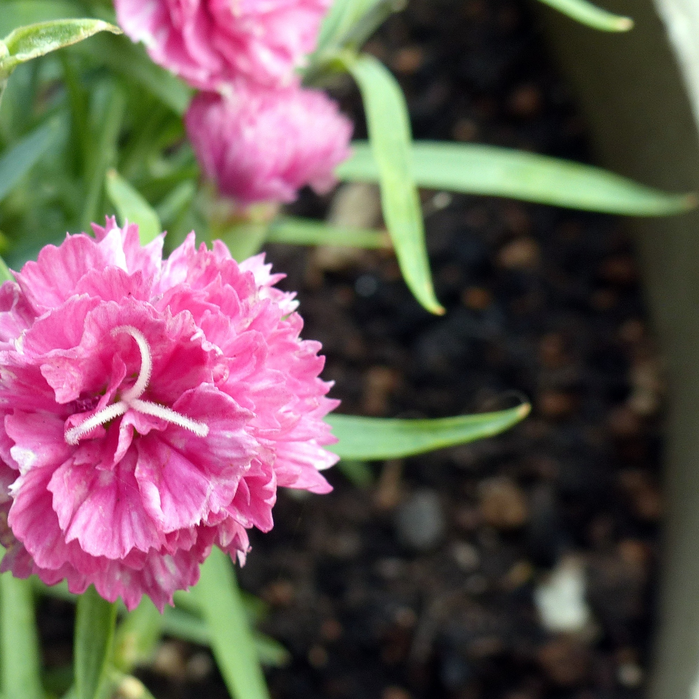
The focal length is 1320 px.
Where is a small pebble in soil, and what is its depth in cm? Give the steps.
Pixel: (564, 598)
Opposite edges: (560, 631), (567, 558)
Size in the image = √((567 − 560)² + (631 − 558)²) = 73 px
Actual size ≈ 1.2 cm
Distance from the camera = focal length × actual size / size in the image = 1320 × 1.2 / 73 = 21.7 cm
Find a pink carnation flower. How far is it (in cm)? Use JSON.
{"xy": [132, 412], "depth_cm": 11.6}
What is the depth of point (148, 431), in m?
0.116
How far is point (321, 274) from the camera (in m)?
0.252
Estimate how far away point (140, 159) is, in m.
0.199
